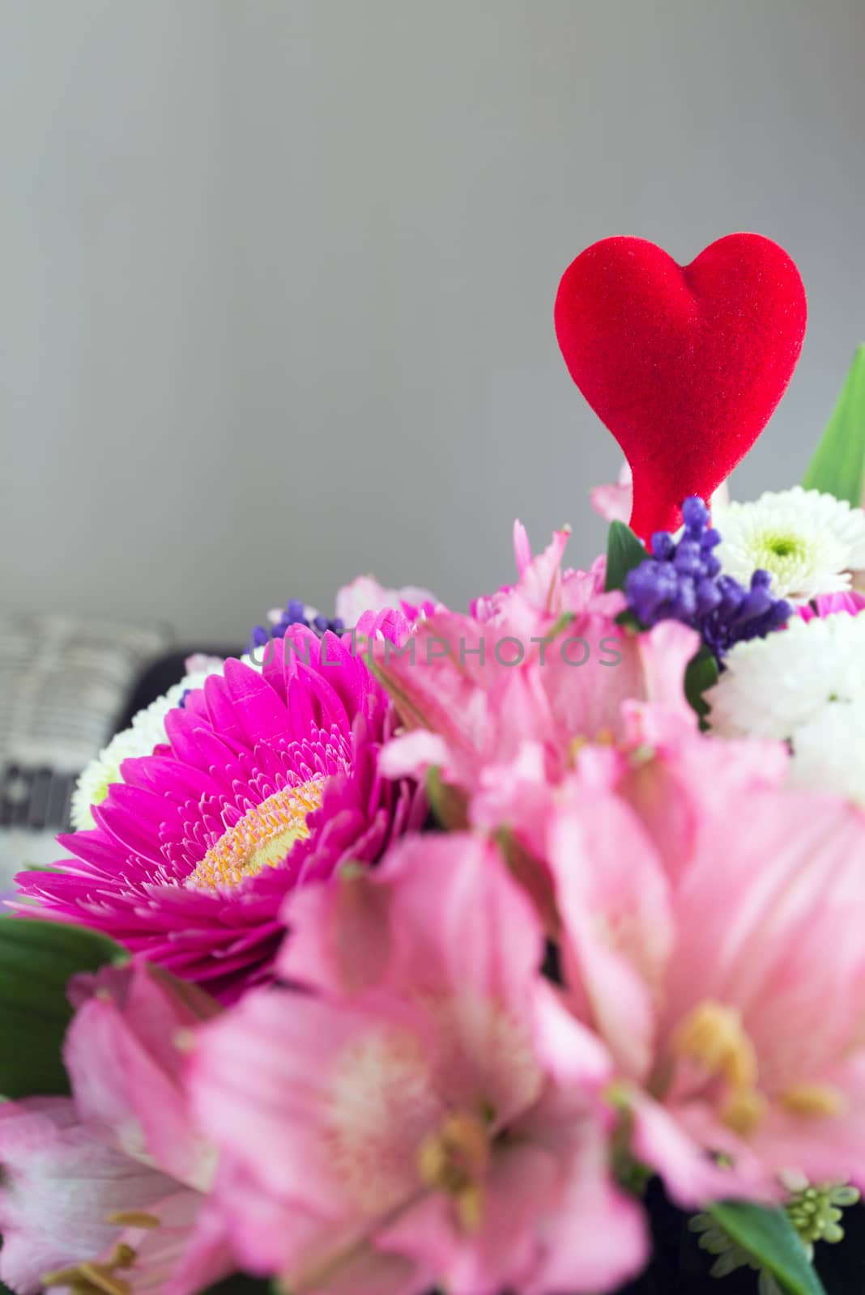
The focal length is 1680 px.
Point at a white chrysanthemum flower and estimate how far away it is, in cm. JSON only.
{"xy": [132, 744], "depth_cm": 41.4}
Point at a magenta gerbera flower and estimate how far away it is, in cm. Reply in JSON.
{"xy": [235, 816], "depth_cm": 33.3}
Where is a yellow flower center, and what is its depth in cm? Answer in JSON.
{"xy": [259, 838], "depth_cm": 33.4}
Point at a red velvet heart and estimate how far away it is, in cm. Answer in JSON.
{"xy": [680, 356], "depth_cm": 36.3}
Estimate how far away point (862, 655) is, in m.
0.29
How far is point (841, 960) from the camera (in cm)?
24.4
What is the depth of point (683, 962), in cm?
25.0
